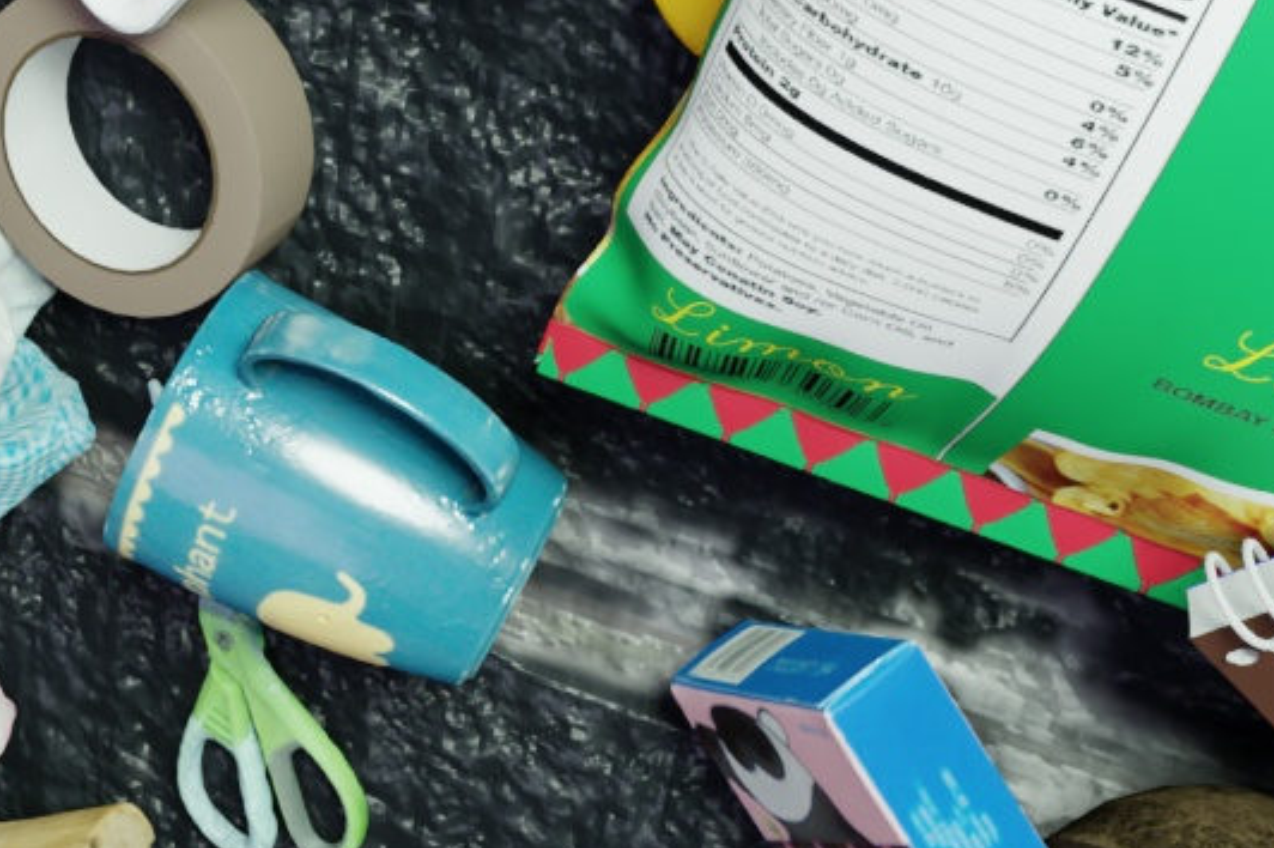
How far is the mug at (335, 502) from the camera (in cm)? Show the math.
Edge pixels: (152, 394), (523, 588)
Real size: about 10.9 cm
Apparent size = sqrt((523 - 152)^2 + (588 - 394)^2) = 419 px
Focal length: about 2200 px
Distance from the camera = focal length * real size / apparent size = 2200 * 10.9 / 419 = 57.2 cm
